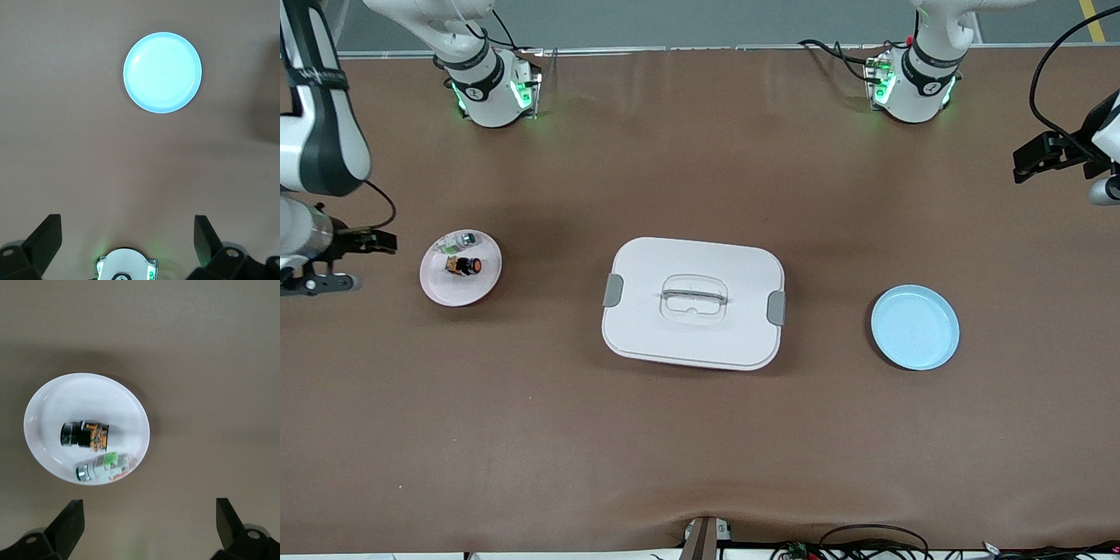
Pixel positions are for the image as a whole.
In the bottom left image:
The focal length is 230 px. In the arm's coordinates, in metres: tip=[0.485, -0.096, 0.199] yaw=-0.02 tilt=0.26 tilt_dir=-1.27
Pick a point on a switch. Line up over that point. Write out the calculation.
Switch: pixel (101, 467)
Going straight down, the gripper lands at: (145, 417)
Error right in the image ≈ -0.069 m
Error up in the image ≈ -0.070 m
Image right, in the arm's axes = (cos(yaw), sin(yaw)) = (cos(-0.02), sin(-0.02)) = (1.000, -0.020)
Image up, in the arm's axes = (-sin(yaw), cos(yaw)) = (0.020, 1.000)
Move = error right × image right + error up × image up = -0.069 × (1.000, -0.020) + (-0.070) × (0.020, 1.000) = (-0.070, -0.069) m
Target = tip + move = (0.485, -0.096) + (-0.070, -0.069) = (0.415, -0.165) m
Length of the move = √((-0.070)² + (-0.069)²) = 0.098 m
Lined up already (within 0.02 m)? 0.098 ≥ 0.02, so no
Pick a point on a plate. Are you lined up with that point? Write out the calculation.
Plate: pixel (46, 403)
Going straight down, the gripper lands at: (145, 417)
Error right in the image ≈ -0.144 m
Error up in the image ≈ 0.022 m
Image right, in the arm's axes = (cos(yaw), sin(yaw)) = (cos(-0.02), sin(-0.02)) = (1.000, -0.020)
Image up, in the arm's axes = (-sin(yaw), cos(yaw)) = (0.020, 1.000)
Move = error right × image right + error up × image up = -0.144 × (1.000, -0.020) + 0.022 × (0.020, 1.000) = (-0.144, 0.025) m
Target = tip + move = (0.485, -0.096) + (-0.144, 0.025) = (0.341, -0.071) m
Length of the move = √((-0.144)² + 0.025²) = 0.146 m
Lined up (within 0.02 m)? 0.146 ≥ 0.02, so no
